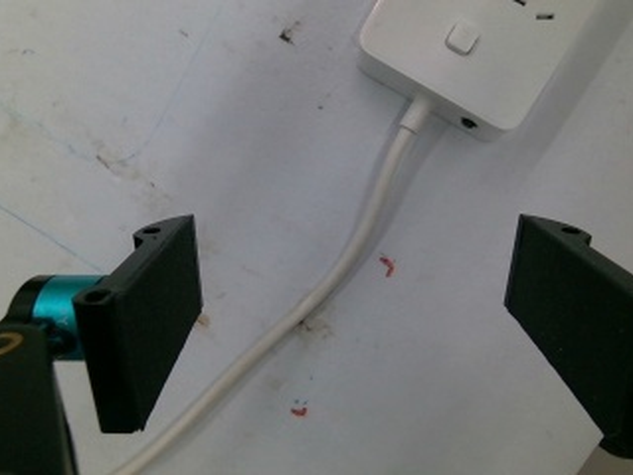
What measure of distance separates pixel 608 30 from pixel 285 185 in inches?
7.23

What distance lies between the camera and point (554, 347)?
0.303 feet

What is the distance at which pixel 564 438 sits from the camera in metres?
0.229

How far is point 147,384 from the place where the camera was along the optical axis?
0.079m

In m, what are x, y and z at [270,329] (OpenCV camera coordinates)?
(-0.026, 0.052, 0.242)

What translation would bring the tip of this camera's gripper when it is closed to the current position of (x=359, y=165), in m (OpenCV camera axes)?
(0.013, -0.047, 0.120)

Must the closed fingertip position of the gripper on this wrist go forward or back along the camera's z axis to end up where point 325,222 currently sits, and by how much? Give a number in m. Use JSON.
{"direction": "forward", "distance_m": 0.123}

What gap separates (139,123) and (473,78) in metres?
0.180

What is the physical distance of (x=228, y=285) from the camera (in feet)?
0.800

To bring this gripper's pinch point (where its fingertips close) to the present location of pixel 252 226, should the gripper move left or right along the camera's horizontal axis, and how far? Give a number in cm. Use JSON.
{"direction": "left", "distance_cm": 4.6}

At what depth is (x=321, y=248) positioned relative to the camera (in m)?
0.237

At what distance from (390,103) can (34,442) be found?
0.712 ft

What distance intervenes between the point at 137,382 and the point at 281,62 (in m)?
0.201

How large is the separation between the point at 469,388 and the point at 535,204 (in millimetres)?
105

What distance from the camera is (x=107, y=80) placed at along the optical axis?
0.245 metres

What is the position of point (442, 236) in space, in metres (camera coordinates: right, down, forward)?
(0.067, -0.001, 0.231)

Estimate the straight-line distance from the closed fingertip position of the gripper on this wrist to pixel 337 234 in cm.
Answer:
12.3

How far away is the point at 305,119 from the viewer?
0.770ft

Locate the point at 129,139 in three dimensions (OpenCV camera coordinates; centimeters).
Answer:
(-10.7, -5.6, 24.6)

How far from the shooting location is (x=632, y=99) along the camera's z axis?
218 millimetres

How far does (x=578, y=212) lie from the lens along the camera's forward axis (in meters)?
0.223

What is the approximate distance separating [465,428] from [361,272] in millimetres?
103
